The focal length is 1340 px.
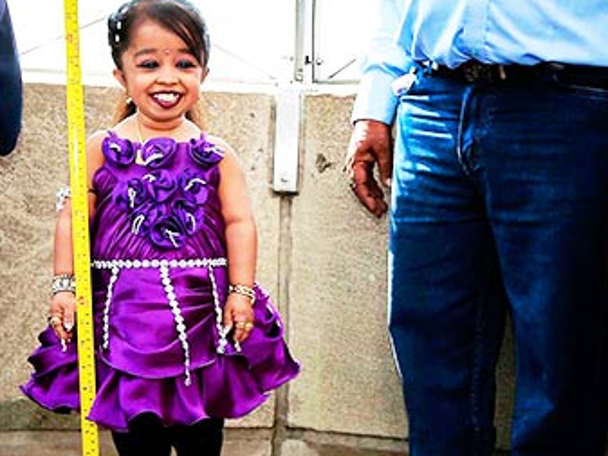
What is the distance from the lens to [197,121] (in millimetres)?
2455

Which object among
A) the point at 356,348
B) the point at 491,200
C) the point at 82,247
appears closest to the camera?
the point at 82,247

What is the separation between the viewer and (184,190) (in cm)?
225

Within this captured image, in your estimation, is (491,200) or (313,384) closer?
(491,200)

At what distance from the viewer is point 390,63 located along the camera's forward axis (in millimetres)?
2786

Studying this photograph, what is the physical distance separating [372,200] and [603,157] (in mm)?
597

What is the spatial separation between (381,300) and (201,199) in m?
0.88

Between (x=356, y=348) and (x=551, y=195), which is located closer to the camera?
(x=551, y=195)

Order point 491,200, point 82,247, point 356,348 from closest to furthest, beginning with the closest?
point 82,247, point 491,200, point 356,348

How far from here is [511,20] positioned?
2433 millimetres

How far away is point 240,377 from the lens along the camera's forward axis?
2.24 m

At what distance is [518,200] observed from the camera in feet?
8.13

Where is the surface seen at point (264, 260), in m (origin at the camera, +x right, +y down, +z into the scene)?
(-0.09, 0.07, 3.07)

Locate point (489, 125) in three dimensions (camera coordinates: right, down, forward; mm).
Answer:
(344, -190, 2488)

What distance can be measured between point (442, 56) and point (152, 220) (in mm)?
671

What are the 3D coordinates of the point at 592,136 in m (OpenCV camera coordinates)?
(0.52, -0.17, 2.44)

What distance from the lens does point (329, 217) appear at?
3.05 metres

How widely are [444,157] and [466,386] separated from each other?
460 millimetres

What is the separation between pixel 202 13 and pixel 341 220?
2.74 ft

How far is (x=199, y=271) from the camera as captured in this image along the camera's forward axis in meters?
2.23

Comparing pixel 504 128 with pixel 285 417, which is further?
pixel 285 417

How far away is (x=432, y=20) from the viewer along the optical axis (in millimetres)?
2543

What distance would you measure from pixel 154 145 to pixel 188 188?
0.10 meters
